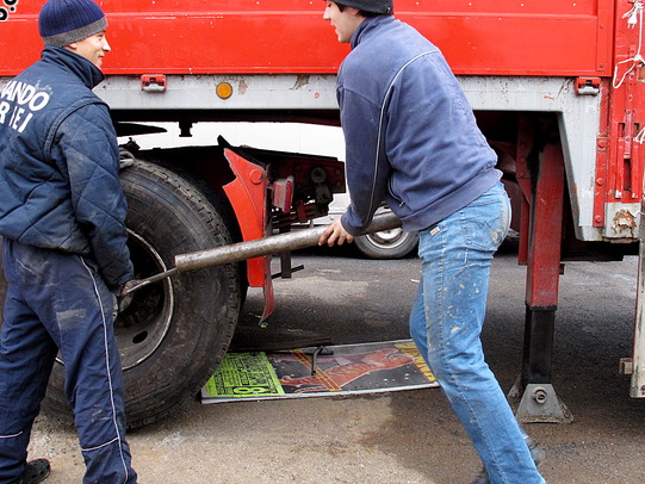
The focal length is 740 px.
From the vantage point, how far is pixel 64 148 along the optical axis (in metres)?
2.46

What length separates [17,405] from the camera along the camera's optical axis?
2735 millimetres

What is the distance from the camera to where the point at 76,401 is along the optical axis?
260 cm

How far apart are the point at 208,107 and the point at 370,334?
2.37 metres

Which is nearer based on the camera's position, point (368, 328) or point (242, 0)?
point (242, 0)

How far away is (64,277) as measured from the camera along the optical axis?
2.56 meters

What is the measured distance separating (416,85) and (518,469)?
4.33 feet

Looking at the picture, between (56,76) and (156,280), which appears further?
(156,280)

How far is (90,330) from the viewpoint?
8.45 feet

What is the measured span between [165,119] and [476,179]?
65.6 inches

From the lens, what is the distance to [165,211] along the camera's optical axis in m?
3.23

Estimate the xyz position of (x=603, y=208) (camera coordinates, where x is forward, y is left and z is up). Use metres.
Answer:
(3.12, -1.18, 0.14)

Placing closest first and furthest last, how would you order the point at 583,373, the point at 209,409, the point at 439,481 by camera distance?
the point at 439,481, the point at 209,409, the point at 583,373

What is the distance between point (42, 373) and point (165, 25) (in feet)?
4.87

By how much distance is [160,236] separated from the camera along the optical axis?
3.23 m

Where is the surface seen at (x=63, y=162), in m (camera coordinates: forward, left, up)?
(2.50, 0.88, 0.27)

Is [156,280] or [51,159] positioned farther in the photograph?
[156,280]

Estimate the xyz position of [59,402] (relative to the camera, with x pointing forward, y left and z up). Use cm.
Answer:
(327, 116, -71)

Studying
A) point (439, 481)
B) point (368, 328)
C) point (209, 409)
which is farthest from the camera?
point (368, 328)

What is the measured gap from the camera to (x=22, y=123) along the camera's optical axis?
2.50m

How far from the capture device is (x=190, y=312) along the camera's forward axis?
3291mm

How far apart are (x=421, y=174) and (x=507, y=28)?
101cm

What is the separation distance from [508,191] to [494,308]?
6.19 feet
